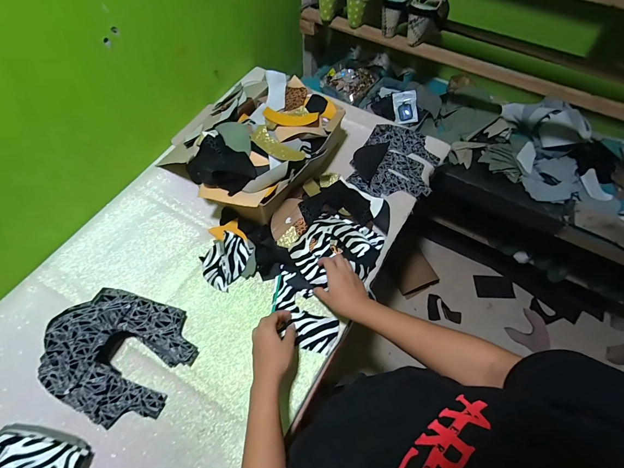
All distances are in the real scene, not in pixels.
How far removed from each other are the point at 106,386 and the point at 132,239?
29.6 cm

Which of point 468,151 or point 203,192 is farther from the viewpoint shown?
point 468,151

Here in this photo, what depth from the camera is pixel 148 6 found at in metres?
0.57

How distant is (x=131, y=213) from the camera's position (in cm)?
69.1

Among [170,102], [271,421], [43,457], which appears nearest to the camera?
[271,421]

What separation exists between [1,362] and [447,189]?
1128 mm

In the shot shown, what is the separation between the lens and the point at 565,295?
129.6 centimetres

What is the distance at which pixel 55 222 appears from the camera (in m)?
0.63

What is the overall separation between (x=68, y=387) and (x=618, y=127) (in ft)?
5.01

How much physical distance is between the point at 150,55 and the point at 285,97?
0.947ft

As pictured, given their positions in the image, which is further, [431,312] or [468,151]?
[431,312]

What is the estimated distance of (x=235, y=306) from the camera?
59.6 centimetres

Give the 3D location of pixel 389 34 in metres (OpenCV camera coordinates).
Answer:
(0.204, -0.522, 0.796)

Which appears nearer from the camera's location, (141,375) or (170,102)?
(141,375)

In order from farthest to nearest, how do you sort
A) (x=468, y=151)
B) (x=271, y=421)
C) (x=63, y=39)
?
(x=468, y=151) → (x=63, y=39) → (x=271, y=421)

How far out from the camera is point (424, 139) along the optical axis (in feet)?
2.55

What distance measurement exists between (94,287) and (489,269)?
1502 millimetres

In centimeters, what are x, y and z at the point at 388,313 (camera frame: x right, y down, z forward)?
(11.8, 12.3, 46.8)

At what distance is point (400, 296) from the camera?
54.13 inches

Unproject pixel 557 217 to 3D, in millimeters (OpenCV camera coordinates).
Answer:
(654, -43, 808)

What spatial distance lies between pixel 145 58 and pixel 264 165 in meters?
0.32

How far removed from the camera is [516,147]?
2.989 feet

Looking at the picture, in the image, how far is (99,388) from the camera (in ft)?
1.60
